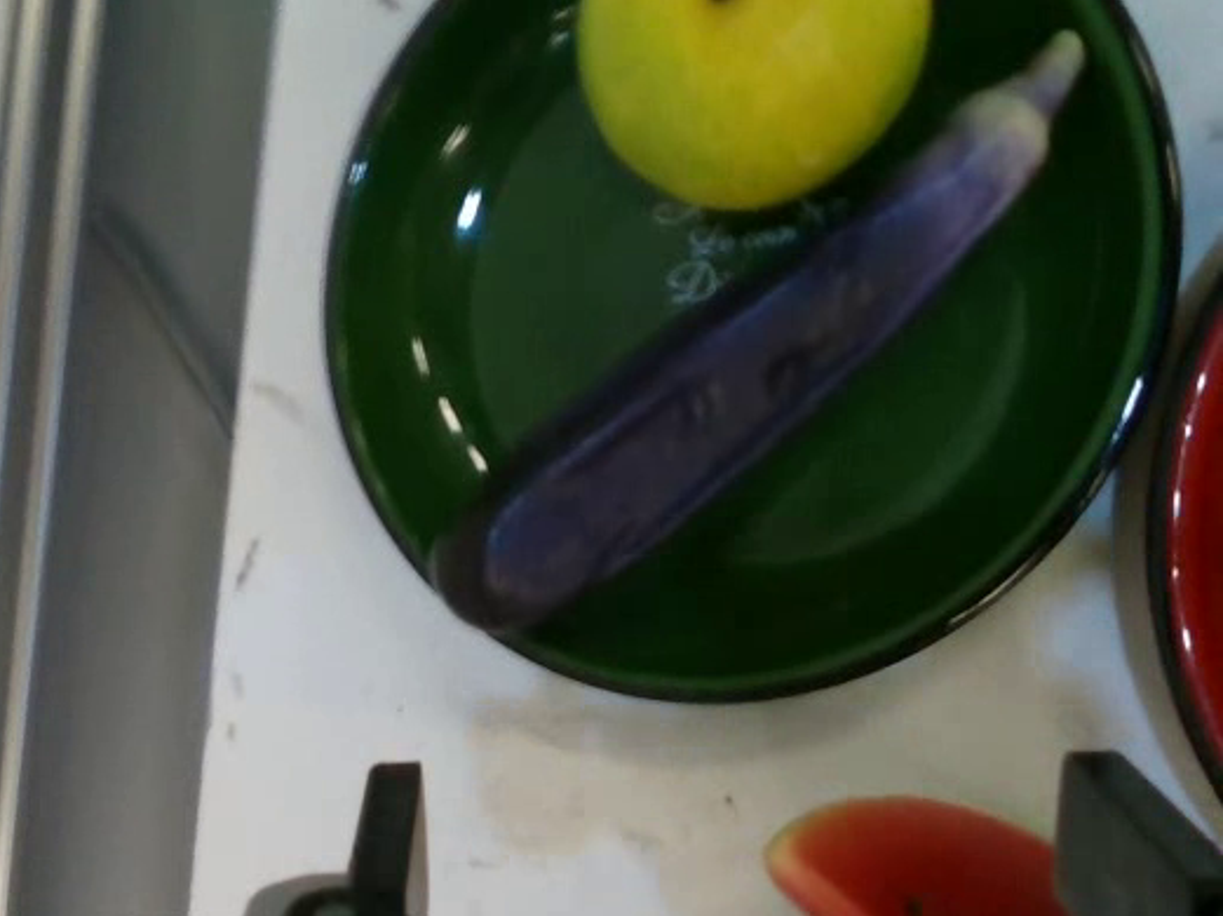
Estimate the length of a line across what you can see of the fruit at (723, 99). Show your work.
Actual span ≈ 7.4 cm
Endpoints: (590, 99), (904, 99)
Span in pixels = 904 - 590 = 314 px
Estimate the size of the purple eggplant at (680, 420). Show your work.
Actual span ≈ 19.3 cm
Endpoints: (454, 609), (1065, 100)
Span in pixels = √((1065 - 454)² + (609 - 100)²) = 795 px
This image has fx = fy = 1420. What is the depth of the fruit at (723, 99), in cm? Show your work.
Depth = focal length × actual span / span in pixels = 1420 × 7.4 / 314 = 33.5 cm
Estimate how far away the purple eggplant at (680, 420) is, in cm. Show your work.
Depth = focal length × actual span / span in pixels = 1420 × 19.3 / 795 = 34.5 cm
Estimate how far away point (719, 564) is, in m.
0.393
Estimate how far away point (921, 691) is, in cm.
37.6
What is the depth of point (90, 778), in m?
0.667
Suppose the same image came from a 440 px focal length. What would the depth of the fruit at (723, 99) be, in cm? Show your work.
Depth = focal length × actual span / span in pixels = 440 × 7.4 / 314 = 10.4 cm
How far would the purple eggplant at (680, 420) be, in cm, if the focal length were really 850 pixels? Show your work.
Depth = focal length × actual span / span in pixels = 850 × 19.3 / 795 = 20.6 cm
